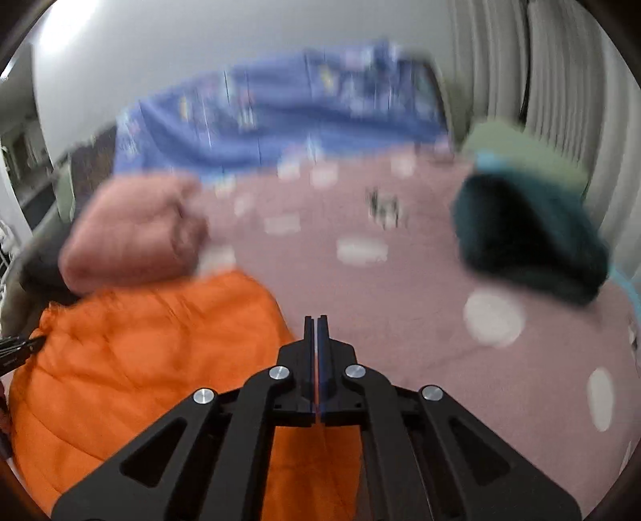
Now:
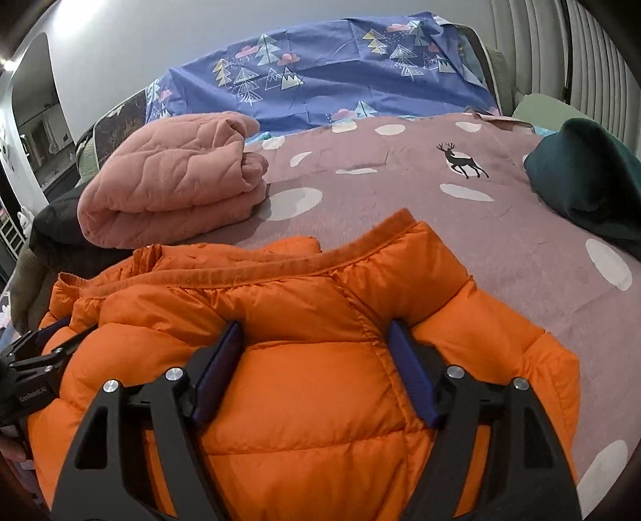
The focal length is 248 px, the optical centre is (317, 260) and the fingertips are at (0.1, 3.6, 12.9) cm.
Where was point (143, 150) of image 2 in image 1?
[104, 219]
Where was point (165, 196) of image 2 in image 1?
[120, 260]
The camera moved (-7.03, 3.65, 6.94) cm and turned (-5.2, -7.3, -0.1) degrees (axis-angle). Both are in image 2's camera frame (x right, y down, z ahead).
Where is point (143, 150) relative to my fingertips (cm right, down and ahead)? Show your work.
Match in image 1: (104, 219)
Lens distortion: too large to triangulate
Depth ~ 18.4 cm
Right of the camera ~ -17.5 cm
Down from the camera ~ -11.1 cm
From the fingertips = (right, down, depth) - fingertips = (-17.5, -11.1, 18.4) - (0.1, 3.6, 12.9) = (-17.6, -14.7, 5.5) cm
Would closing now pinch that exact spot? no
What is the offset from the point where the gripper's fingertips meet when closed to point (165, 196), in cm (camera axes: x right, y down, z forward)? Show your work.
Match in image 1: (120, 260)
Lens distortion: too large to triangulate
Depth ~ 18.8 cm
Right of the camera ~ -13.8 cm
Down from the camera ~ -5.8 cm
From the fingertips = (right, down, depth) - fingertips = (-13.8, -5.8, 18.8) - (0.1, 3.6, 12.9) = (-13.9, -9.4, 5.9) cm
Would closing now pinch that exact spot? no
